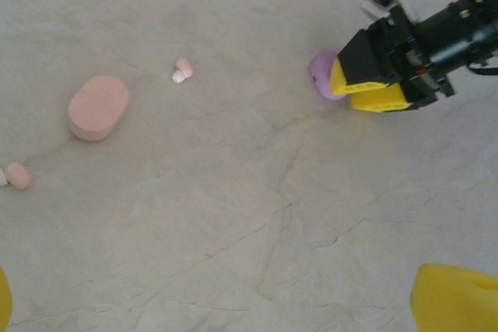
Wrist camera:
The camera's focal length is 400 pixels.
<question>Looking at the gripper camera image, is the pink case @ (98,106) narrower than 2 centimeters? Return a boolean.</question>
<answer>False</answer>
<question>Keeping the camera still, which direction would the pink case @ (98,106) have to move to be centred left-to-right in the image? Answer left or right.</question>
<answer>Right.</answer>
